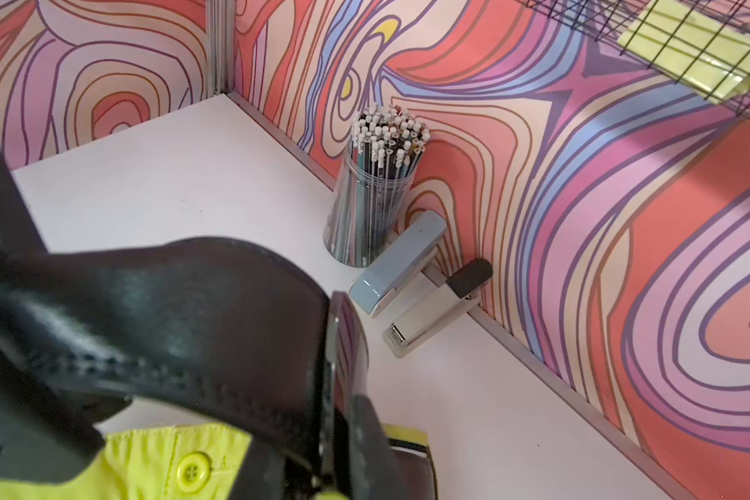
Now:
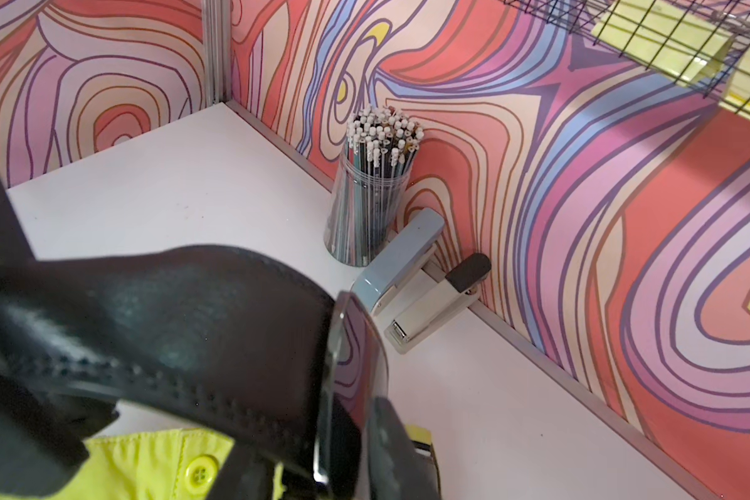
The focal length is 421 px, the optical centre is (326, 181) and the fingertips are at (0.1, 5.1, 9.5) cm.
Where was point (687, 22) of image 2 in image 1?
[724, 36]
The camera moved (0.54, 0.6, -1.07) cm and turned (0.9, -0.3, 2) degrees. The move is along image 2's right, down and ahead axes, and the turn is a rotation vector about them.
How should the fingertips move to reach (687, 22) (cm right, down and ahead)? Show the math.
In image 1: (724, 36)
Lens distortion: small
Corrected for the turn = (724, 36) rotated by (-0.9, 0.3, -2) degrees = (721, 29)
Parallax in x = 721 - 687 = 34 px
Pixels from centre = 721 - 326 = 395 px
Depth = (focal length · move right - pixels from centre · move ahead) / parallax = (421 · 0.54 - 395 · (-1.07)) / 34 = (227.34 - (-422.65)) / 34 = 649.99 / 34 = 19.1 cm
Right of the camera ≈ 16.5 cm
Down from the camera ≈ -6.7 cm
From the fingertips = (right, down, depth) - fingertips = (16.5, -6.7, 19.1) - (0.1, 5.1, 9.5) = (16.4, -11.8, 9.6) cm
Is that point where the fingertips would close? no
